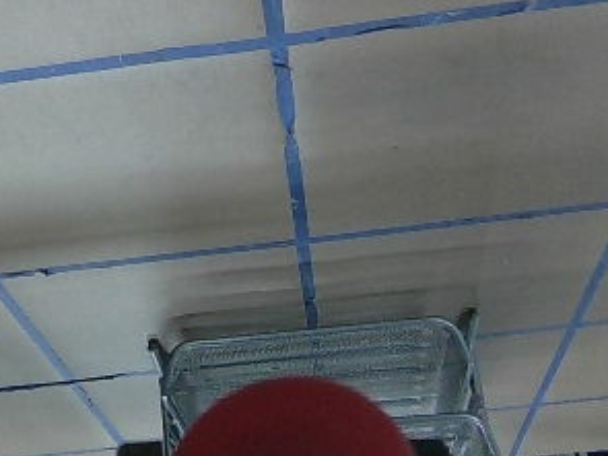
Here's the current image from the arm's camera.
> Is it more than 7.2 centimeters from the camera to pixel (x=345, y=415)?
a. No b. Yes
b
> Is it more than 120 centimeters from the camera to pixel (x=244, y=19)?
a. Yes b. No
b
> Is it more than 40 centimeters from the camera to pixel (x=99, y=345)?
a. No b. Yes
b
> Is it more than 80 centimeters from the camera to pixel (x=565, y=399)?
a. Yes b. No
a
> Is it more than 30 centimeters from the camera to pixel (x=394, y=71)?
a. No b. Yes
b
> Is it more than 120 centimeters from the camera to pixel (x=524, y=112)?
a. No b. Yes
a
